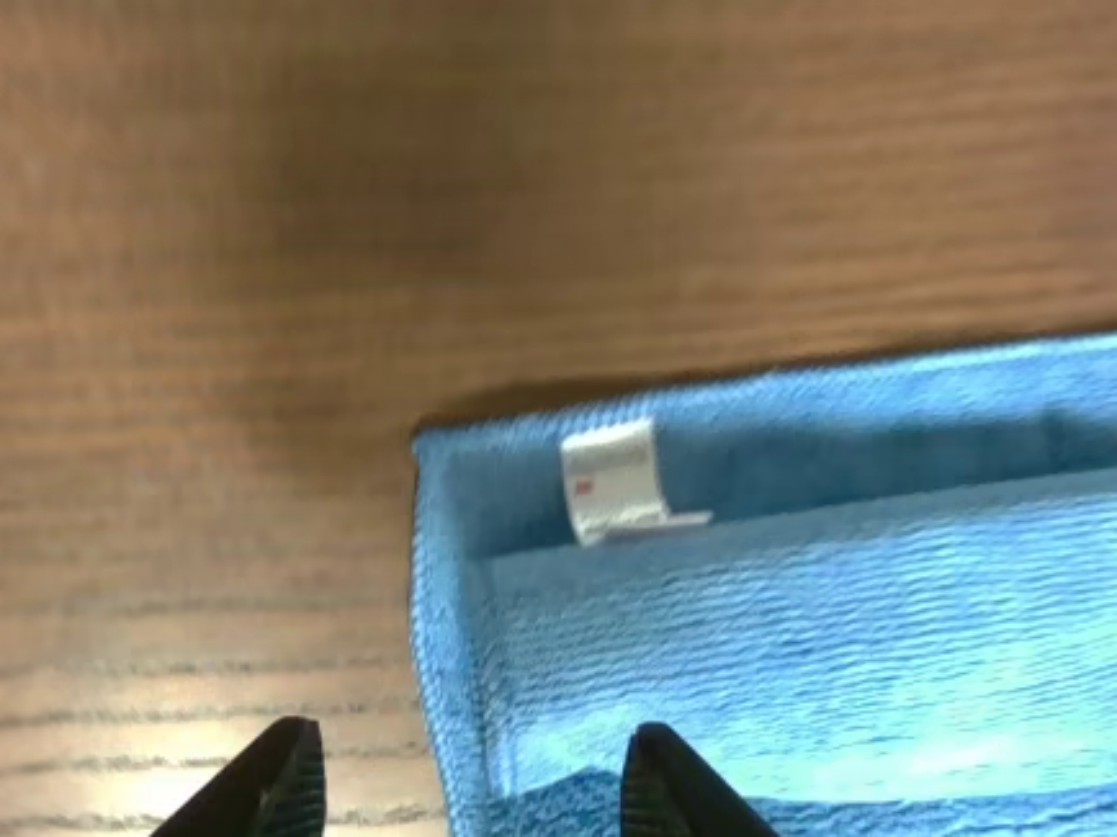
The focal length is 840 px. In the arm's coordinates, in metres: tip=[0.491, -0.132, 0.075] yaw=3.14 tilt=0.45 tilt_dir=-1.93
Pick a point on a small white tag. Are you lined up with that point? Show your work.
Small white tag: at (611, 477)
Spot straight below the gripper: (399, 610)
Gap right in the picture ≈ 0.044 m
Gap up in the picture ≈ 0.028 m
Picture right, in the arm's axes = (cos(yaw), sin(yaw)) = (cos(3.14), sin(3.14)) = (-1.000, 0.002)
Picture up, in the arm's axes = (-sin(yaw), cos(yaw)) = (-0.002, -1.000)
Move = gap right * picture right + gap up * picture up = 0.044 * (-1.000, 0.002) + 0.028 * (-0.002, -1.000) = (-0.044, -0.028) m
Goal = tip + move = (0.491, -0.132) + (-0.044, -0.028) = (0.447, -0.160) m
Distance to move = sqrt((-0.044)^2 + (-0.028)^2) = 0.052 m
Lined up (within 0.02 m)? 0.052 >= 0.02, so no
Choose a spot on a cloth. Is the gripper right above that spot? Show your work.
Cloth: at (956, 634)
Spot straight below the gripper: (399, 610)
Gap right in the picture ≈ 0.109 m
Gap up in the picture ≈ -0.002 m
Picture right, in the arm's axes = (cos(yaw), sin(yaw)) = (cos(3.14), sin(3.14)) = (-1.000, 0.002)
Picture up, in the arm's axes = (-sin(yaw), cos(yaw)) = (-0.002, -1.000)
Move = gap right * picture right + gap up * picture up = 0.109 * (-1.000, 0.002) + (-0.002) * (-0.002, -1.000) = (-0.109, 0.002) m
Goal = tip + move = (0.491, -0.132) + (-0.109, 0.002) = (0.382, -0.130) m
Distance to move = sqrt((-0.109)^2 + 0.002^2) = 0.109 m
Lined up (within 0.02 m)? 0.109 >= 0.02, so no
